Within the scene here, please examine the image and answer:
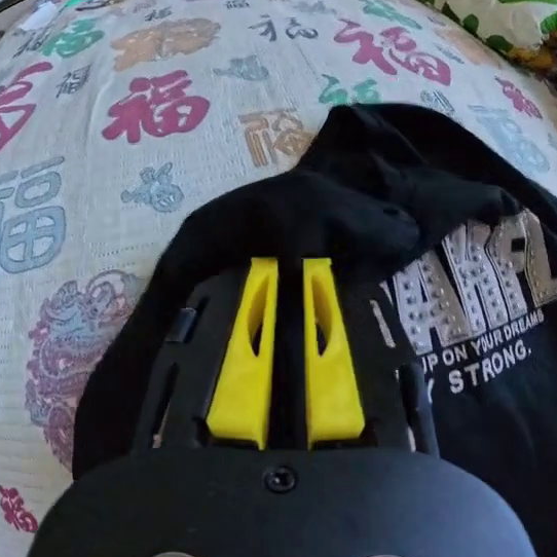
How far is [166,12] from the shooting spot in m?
0.37

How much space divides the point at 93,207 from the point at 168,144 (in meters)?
0.09

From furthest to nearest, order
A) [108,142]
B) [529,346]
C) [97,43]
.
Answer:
[97,43] → [108,142] → [529,346]

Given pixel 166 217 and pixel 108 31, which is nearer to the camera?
pixel 166 217

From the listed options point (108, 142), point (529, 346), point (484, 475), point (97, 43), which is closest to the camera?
point (484, 475)

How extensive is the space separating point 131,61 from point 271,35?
21.3cm

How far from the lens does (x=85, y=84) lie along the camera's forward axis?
28.4 cm

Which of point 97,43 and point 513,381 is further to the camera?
point 97,43

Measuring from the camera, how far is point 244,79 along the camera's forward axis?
0.29m

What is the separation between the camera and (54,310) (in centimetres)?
19.5

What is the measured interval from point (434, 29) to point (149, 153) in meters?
0.67

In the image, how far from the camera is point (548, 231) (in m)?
0.21

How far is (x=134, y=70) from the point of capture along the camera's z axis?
29.3 cm

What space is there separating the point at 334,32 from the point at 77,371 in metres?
0.55

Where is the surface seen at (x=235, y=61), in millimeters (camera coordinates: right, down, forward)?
(-59, -280, 305)

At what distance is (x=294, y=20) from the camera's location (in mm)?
362

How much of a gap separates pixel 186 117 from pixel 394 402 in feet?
1.02

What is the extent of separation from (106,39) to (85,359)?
506mm

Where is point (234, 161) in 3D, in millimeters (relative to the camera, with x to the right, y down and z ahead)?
(-41, -107, 250)

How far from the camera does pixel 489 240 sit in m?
0.23

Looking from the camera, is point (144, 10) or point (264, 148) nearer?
point (264, 148)

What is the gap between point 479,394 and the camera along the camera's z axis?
0.635 ft

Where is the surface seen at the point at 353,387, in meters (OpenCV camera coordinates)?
(0.019, 0.029, 0.071)
